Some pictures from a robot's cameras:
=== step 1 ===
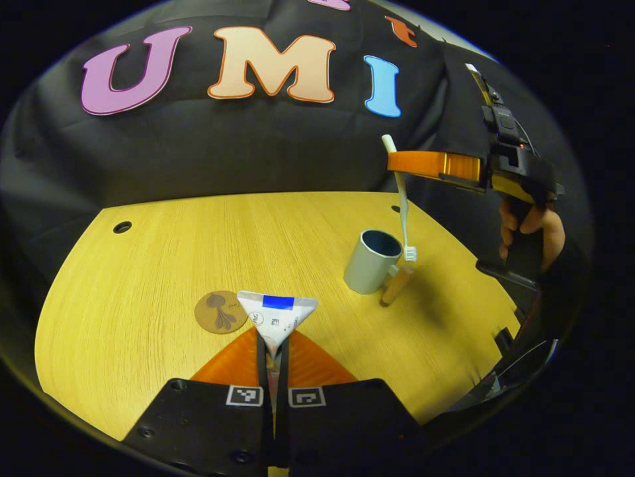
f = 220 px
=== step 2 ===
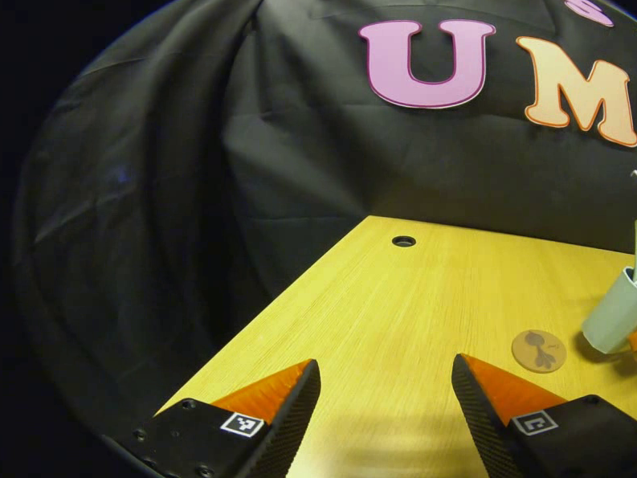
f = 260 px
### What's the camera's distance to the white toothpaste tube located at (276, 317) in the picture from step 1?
~4.6 in.

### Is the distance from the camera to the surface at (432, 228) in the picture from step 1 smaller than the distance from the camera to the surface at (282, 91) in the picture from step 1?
No.

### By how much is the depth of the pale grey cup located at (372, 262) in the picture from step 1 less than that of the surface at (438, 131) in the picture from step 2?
6.9 in.

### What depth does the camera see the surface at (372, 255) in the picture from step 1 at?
~11.8 in.

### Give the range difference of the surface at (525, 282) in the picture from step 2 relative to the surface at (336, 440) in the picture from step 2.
~6.8 in.

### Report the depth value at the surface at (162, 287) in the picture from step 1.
~10.6 in.

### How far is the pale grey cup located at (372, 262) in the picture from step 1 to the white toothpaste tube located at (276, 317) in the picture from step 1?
~8.5 in.

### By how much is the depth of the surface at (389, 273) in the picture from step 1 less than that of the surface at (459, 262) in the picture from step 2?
4.4 in.

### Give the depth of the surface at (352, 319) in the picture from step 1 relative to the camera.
~11.7 in.

